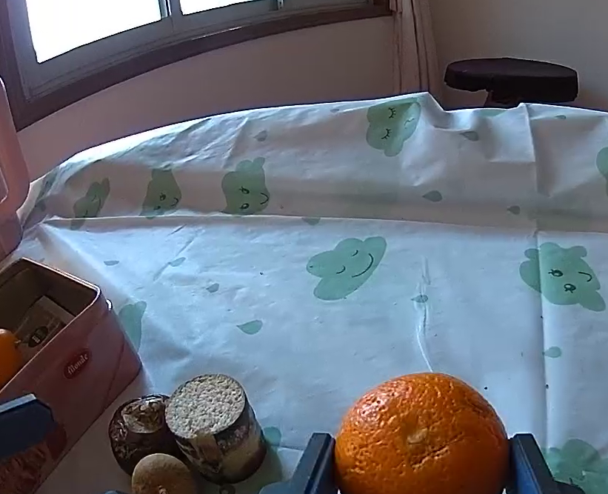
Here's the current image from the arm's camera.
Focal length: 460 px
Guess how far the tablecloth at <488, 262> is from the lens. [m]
0.24 m.
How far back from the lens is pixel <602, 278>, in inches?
8 in.
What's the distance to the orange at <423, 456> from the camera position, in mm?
90 mm.
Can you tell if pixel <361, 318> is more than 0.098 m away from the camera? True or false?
True.
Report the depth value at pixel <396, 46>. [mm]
2158 mm.
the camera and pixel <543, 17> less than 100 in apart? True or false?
True.
